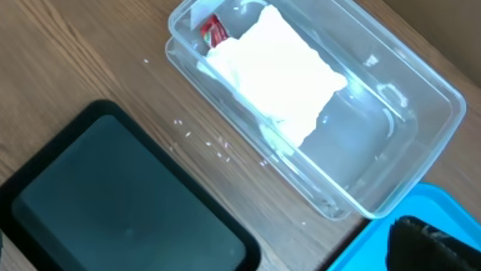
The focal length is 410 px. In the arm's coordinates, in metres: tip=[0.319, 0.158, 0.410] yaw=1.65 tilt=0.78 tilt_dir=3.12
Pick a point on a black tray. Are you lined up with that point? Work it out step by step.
Black tray: at (118, 226)
Going straight down, the gripper lands at: (159, 224)
Error right in the image ≈ -0.049 m
Error up in the image ≈ -0.003 m
Image right, in the arm's axes = (cos(yaw), sin(yaw)) = (cos(1.65), sin(1.65)) = (-0.079, 0.997)
Image up, in the arm's axes = (-sin(yaw), cos(yaw)) = (-0.997, -0.079)
Move = error right · image right + error up · image up = -0.049 · (-0.079, 0.997) + (-0.003) · (-0.997, -0.079) = (0.007, -0.049) m
New position = tip + move = (0.319, 0.158) + (0.007, -0.049) = (0.326, 0.109) m
Distance to move = √(0.007² + (-0.049)²) = 0.049 m
Lined up (within 0.02 m)? 0.049 ≥ 0.02, so no
